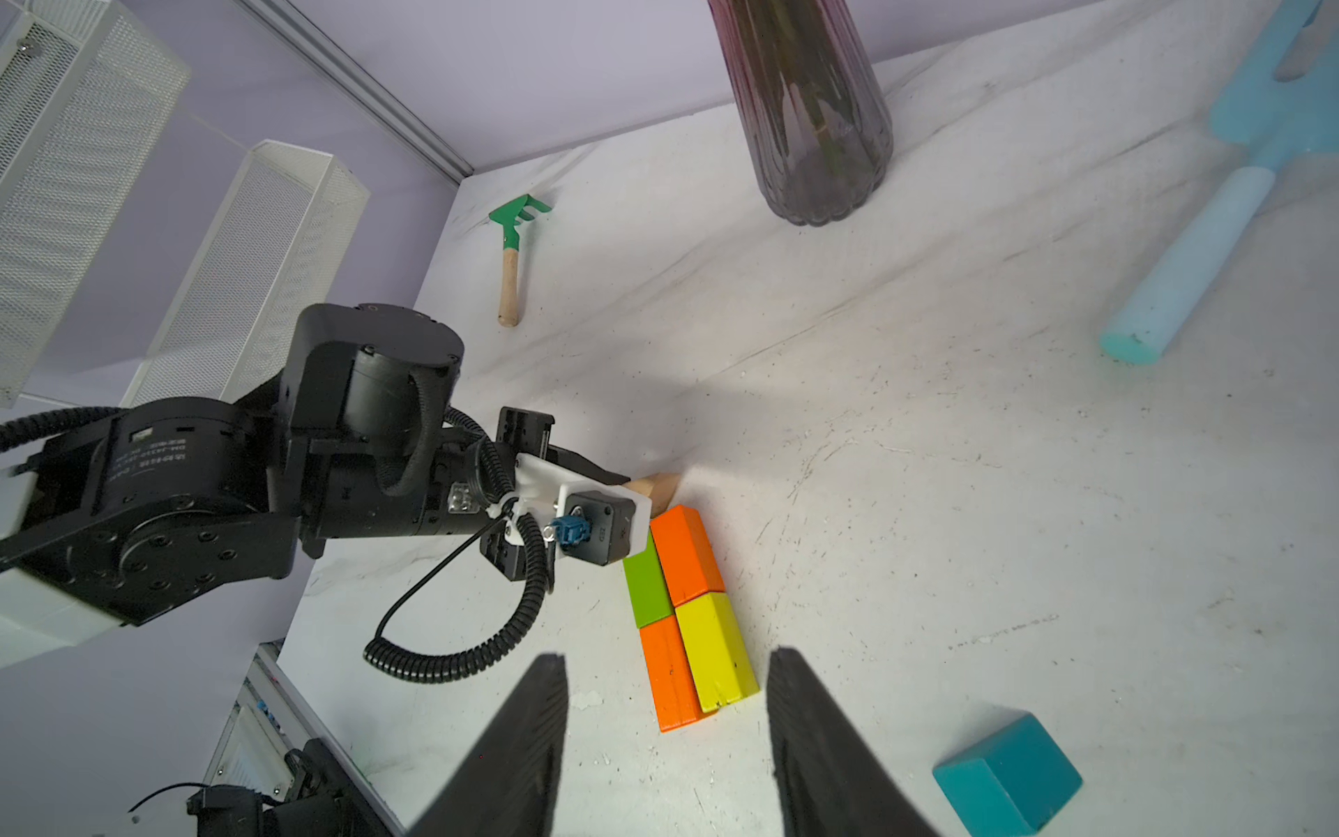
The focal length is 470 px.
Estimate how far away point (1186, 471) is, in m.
0.234
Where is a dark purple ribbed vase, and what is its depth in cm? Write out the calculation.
Position in the image: (812, 109)
Endpoints: (740, 119), (876, 82)
Apparent span = sqrt((876 - 740)**2 + (119 - 82)**2) = 141 px
Real span ~ 9.1 cm
Depth = focal length * real span / apparent span = 470 * 9.1 / 141 = 30.3 cm
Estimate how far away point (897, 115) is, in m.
0.378
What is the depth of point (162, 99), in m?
0.437
